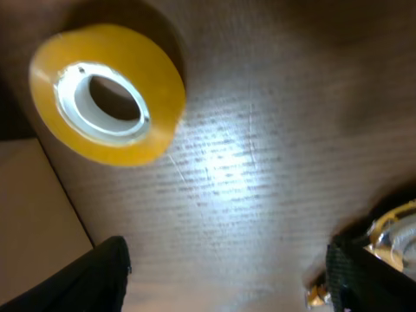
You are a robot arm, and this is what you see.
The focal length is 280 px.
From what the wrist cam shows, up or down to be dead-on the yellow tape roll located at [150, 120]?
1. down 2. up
2.
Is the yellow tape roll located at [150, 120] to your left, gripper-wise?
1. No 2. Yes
2.
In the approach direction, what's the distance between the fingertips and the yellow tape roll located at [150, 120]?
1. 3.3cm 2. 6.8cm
1.
